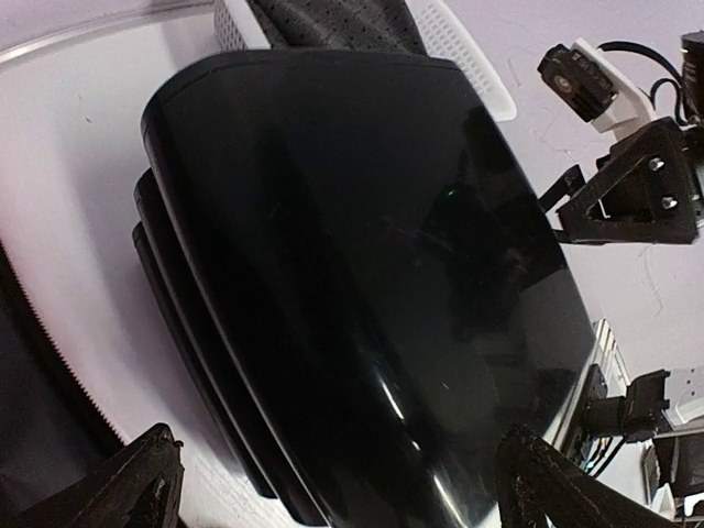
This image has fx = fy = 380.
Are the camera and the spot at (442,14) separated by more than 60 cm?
nope
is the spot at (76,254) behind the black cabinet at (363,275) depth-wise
yep
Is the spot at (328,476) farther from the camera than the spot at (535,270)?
nope
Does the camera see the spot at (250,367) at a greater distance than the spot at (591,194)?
nope
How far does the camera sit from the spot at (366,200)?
roughly 12.2 cm
